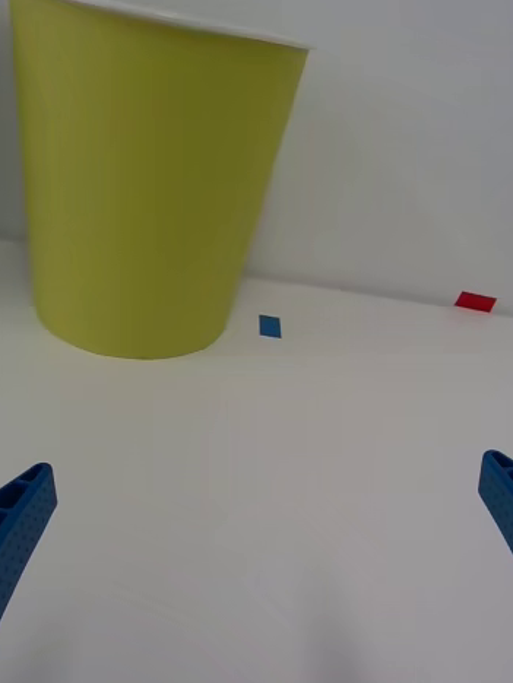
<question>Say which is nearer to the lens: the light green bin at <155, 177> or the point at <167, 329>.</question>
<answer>light green bin at <155, 177></answer>
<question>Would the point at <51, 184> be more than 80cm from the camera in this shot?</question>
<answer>No</answer>
